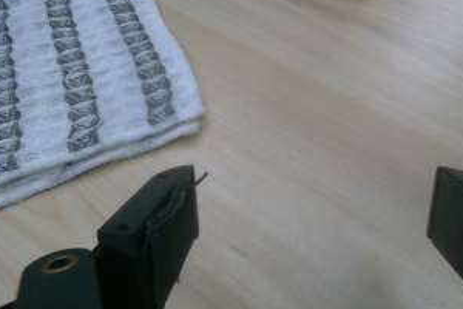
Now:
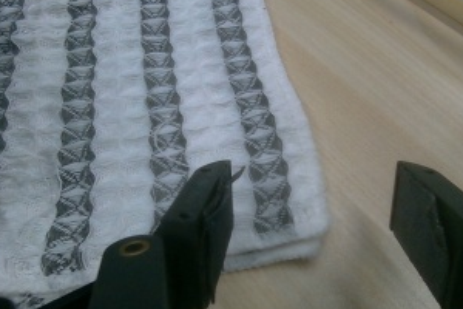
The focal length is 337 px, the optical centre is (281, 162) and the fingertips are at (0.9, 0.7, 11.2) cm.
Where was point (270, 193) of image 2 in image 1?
[159, 101]
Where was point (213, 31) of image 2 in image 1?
[107, 8]
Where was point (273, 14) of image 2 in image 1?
out of view
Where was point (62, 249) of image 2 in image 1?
out of view
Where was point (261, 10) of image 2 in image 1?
out of view
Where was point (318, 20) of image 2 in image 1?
out of view
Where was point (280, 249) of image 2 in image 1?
[168, 132]
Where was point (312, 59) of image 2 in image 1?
[188, 17]
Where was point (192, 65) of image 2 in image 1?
[93, 33]
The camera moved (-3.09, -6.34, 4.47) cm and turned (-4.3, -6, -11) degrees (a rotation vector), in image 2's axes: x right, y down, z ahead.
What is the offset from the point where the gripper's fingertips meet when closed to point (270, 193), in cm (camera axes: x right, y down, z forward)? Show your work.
Match in image 1: (159, 101)
Lens distortion: small
With the camera's turn undone = (159, 101) rotated by (4.3, 6, 11) degrees = (211, 58)
Shift in y = 58 - 193 = -135 px
Pixels from centre = 58 - 162 = -104 px
Depth = (focal length * move down - pixels from centre * move ahead) / shift = (337 * (-6.34) - (-104) * 4.47) / (-135) = (-2136.58 - (-464.88)) / (-135) = -1671.7 / (-135) = 12.4 cm
Right of the camera = (x - centre x) * depth / focal length = (270 - 281) * 12.4 / 337 = -0.4 cm
Down from the camera = (y - centre y) * depth / focal length = (193 - 162) * 12.4 / 337 = 1.1 cm
From the fingertips = (right, down, depth) - fingertips = (-0.4, 1.1, 12.4) - (0.9, 0.7, 11.2) = (-1.3, 0.4, 1.2) cm
Between the fingers? maybe
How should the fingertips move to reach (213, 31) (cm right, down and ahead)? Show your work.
Match in image 1: (107, 8)
Lens distortion: small
With the camera's turn undone = (107, 8) rotated by (4.3, 6, 11) degrees = (178, -44)
Shift in y = -44 - 31 = -75 px
Pixels from centre = -44 - 162 = -206 px
Depth = (focal length * move down - pixels from centre * move ahead) / shift = (337 * (-6.34) - (-206) * 4.47) / (-75) = (-2136.58 - (-920.82)) / (-75) = -1215.76 / (-75) = 16.2 cm
Right of the camera = (x - centre x) * depth / focal length = (213 - 281) * 16.2 / 337 = -3.3 cm
Down from the camera = (y - centre y) * depth / focal length = (31 - 162) * 16.2 / 337 = -6.3 cm
From the fingertips = (right, down, depth) - fingertips = (-3.3, -6.3, 16.2) - (0.9, 0.7, 11.2) = (-4.2, -7.0, 5.0) cm
Between the fingers? no
